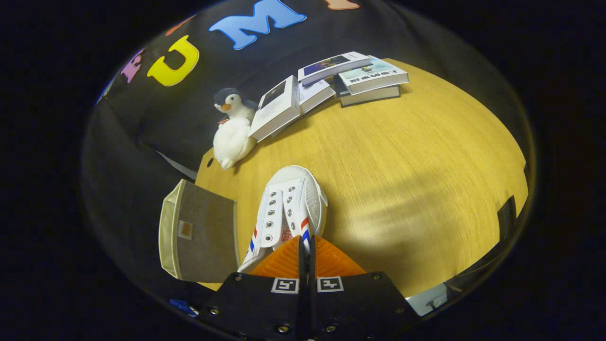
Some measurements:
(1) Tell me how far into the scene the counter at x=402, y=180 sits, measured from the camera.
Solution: Somewhere near 232 mm.
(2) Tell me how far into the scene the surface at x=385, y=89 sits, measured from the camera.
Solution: Somewhere near 288 mm.
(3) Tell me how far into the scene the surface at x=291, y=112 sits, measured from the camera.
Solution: Somewhere near 348 mm.
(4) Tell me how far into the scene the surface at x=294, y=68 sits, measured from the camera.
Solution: Somewhere near 538 mm.
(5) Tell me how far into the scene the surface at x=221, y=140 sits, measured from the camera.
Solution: Somewhere near 423 mm.
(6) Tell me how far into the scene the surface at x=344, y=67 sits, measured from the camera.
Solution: Somewhere near 336 mm.
